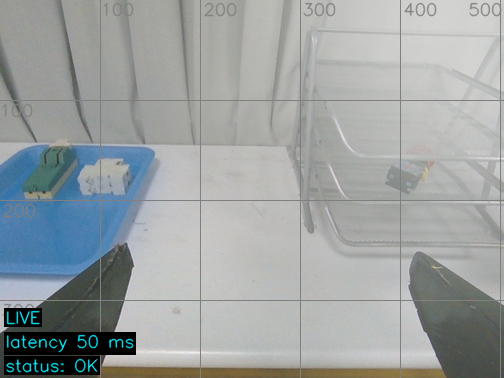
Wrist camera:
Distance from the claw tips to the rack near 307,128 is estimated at forty-three centimetres.
